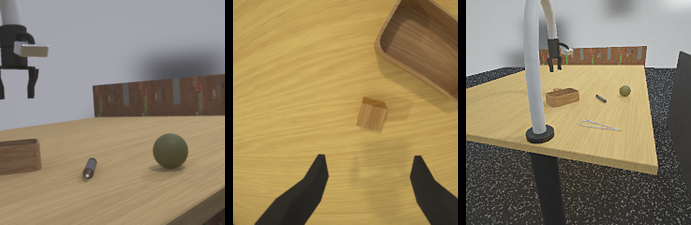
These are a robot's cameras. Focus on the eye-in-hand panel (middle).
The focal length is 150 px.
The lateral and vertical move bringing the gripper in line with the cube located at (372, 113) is 0.2 cm to the right and 0.6 cm up.
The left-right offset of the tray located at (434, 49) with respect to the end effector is 9.3 cm to the right.
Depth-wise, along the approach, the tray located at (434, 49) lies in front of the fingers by 12.9 cm.
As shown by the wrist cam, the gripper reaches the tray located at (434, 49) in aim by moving up.
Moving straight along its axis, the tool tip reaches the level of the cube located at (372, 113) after 9.6 cm.
